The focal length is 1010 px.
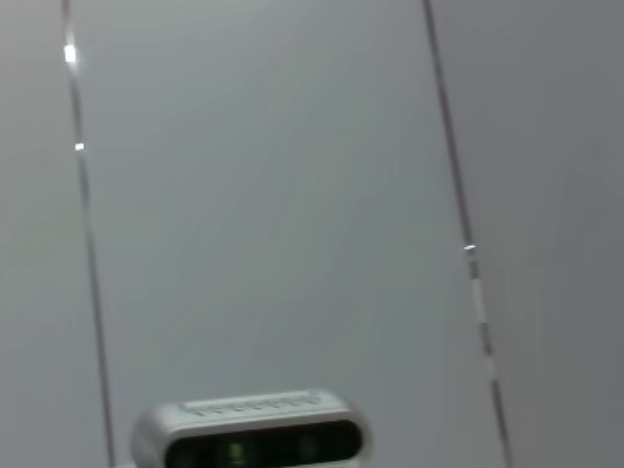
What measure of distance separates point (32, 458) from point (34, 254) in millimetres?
185

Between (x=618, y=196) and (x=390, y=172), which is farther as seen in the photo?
(x=390, y=172)

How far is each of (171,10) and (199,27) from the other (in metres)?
0.033

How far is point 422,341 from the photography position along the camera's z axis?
103.7 centimetres

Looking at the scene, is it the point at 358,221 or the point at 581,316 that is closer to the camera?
the point at 581,316

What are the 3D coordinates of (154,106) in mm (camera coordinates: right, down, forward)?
(-155, -127, 998)

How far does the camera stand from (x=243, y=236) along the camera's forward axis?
1000 millimetres

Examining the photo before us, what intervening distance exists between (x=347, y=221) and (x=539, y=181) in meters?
0.199

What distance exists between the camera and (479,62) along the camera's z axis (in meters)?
1.028

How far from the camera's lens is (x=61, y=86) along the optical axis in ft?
3.189

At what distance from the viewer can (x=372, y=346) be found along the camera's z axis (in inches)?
40.13

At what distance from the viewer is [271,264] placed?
100.3 cm

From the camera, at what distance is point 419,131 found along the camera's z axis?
1082 millimetres

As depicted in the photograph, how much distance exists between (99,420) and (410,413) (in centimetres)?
30.9

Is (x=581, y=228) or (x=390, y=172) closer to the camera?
(x=581, y=228)

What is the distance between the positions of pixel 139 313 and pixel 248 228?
0.454ft

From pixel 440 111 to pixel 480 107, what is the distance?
71mm

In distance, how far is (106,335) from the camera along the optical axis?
0.939 meters

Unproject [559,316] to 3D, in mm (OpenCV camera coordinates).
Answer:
(227, 76, 940)

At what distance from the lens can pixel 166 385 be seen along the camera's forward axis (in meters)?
0.948

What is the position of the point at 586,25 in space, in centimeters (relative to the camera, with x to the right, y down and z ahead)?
(23.1, -17.6, 87.1)
